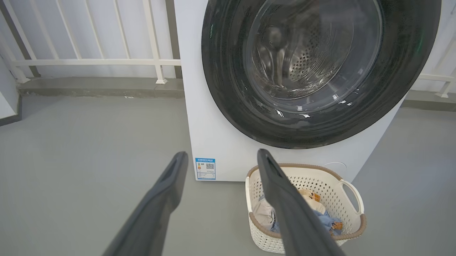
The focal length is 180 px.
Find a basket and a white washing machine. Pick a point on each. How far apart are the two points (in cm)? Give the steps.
Basket: at (314, 178), depth ~ 55.9 cm
White washing machine: at (301, 67), depth ~ 45.1 cm
Offset across the image ~ 33.0 cm
Depth offset = 55.9 - 45.1 = 10.8 cm
Total distance = sqrt(offset across the image**2 + depth offset**2) = sqrt(33.0**2 + 10.8**2) = 34.7 cm
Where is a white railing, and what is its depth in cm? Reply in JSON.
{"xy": [127, 61], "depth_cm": 121.2}
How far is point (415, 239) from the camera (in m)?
0.483
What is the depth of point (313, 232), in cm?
6.3
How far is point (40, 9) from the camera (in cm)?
99.7
